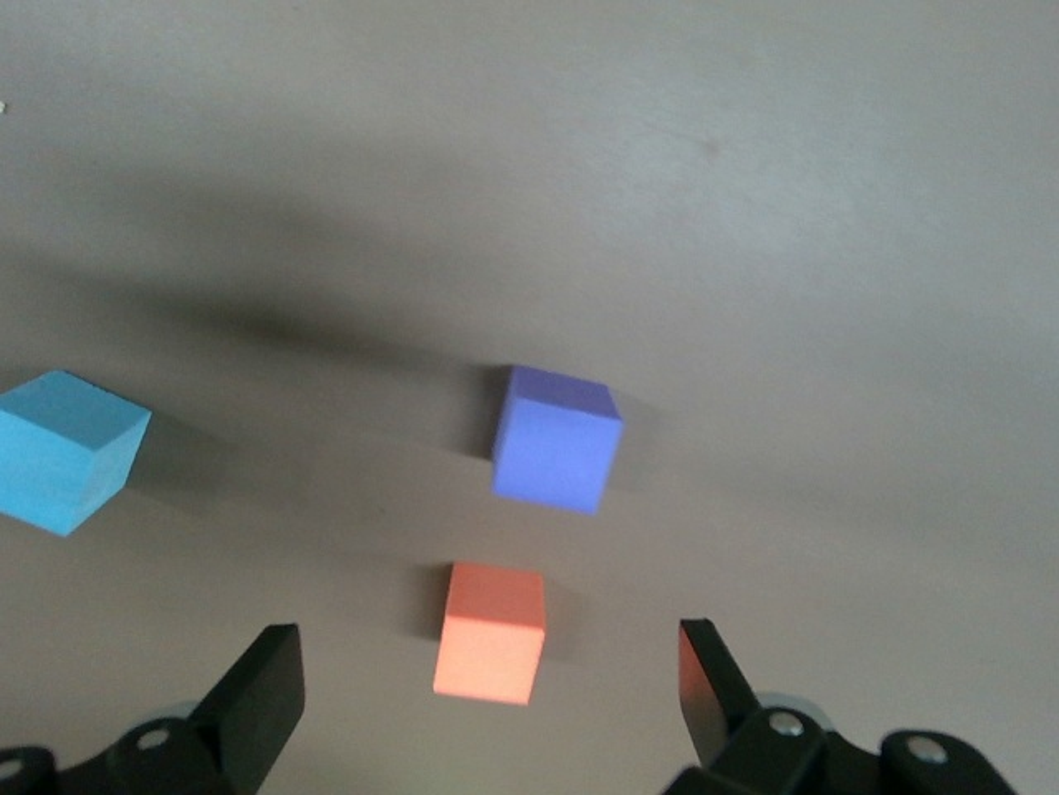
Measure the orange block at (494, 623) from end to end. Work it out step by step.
Physical size ≈ 8.3 cm
Endpoints: (483, 698), (503, 569)
Size in the image = sqrt((503 - 483)^2 + (698 - 569)^2) = 131 px
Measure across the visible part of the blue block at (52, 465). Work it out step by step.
Physical size ≈ 8.7 cm
Endpoints: (31, 522), (85, 381)
Size in the image = sqrt((85 - 31)^2 + (522 - 381)^2) = 151 px
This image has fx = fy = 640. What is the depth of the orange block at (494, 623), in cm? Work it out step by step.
Depth = focal length * physical size / size in the image = 640 * 8.3 / 131 = 40.5 cm
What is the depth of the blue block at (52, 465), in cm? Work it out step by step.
Depth = focal length * physical size / size in the image = 640 * 8.7 / 151 = 36.9 cm
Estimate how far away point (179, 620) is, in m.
0.465
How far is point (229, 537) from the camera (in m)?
0.442
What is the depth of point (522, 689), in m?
0.412
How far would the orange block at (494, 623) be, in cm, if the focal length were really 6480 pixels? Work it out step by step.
Depth = focal length * physical size / size in the image = 6480 * 8.3 / 131 = 410.6 cm
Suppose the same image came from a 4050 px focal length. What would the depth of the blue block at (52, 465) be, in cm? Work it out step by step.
Depth = focal length * physical size / size in the image = 4050 * 8.7 / 151 = 233.3 cm
